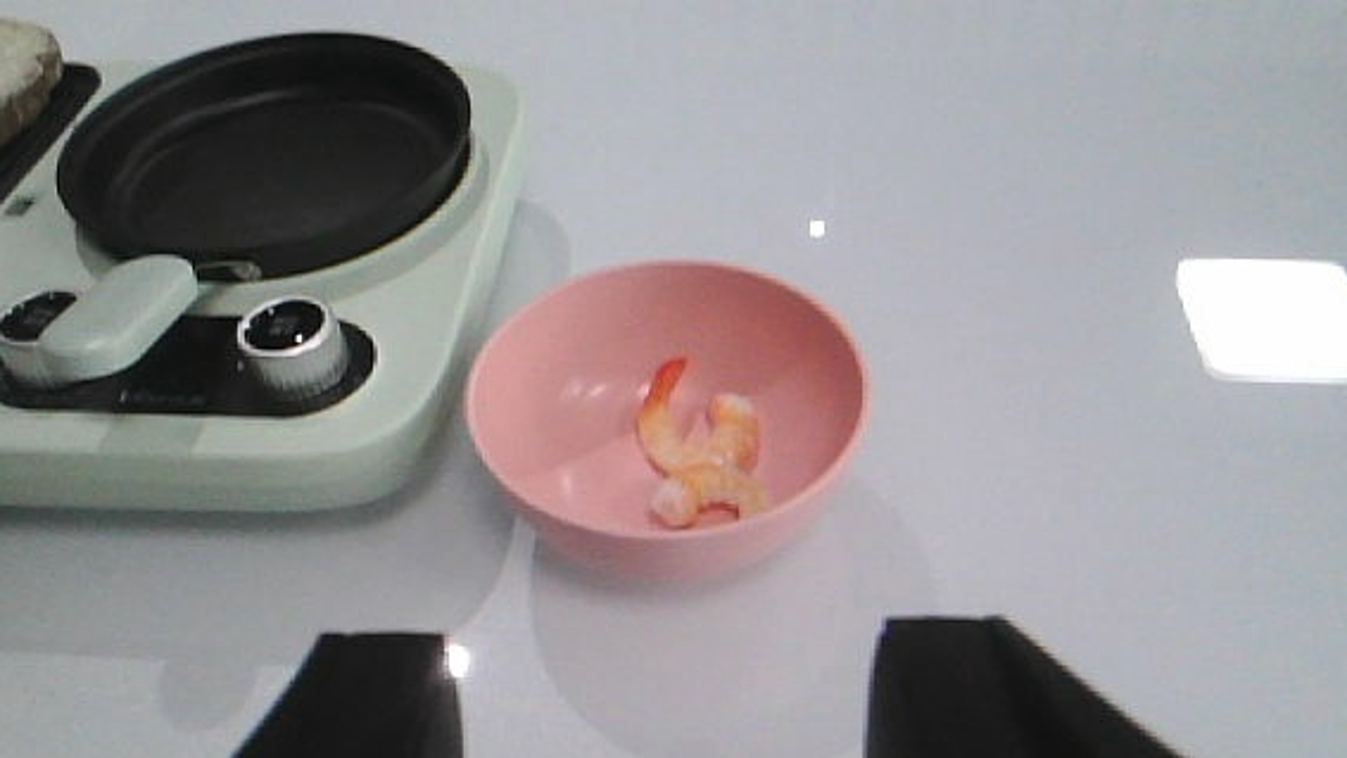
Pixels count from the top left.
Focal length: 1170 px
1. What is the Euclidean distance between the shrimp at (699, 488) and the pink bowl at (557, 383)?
They're about 65 millimetres apart.
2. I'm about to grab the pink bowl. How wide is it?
My estimate is 126 millimetres.
